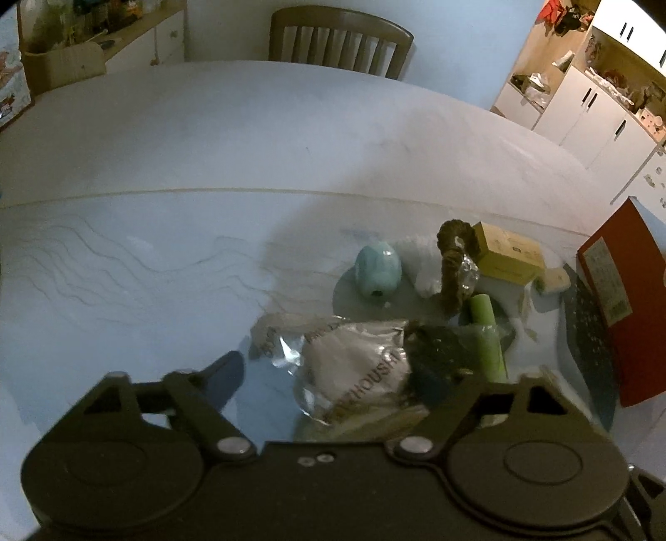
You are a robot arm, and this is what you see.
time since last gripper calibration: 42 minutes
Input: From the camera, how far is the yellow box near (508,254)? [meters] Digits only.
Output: 0.214
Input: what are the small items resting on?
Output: a pale tabletop
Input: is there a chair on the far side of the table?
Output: yes, there is
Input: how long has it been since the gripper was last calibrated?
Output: 42 minutes
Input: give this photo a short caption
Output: gripper over small items on a table
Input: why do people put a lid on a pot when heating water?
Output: it keeps the heat in so the water boils faster.
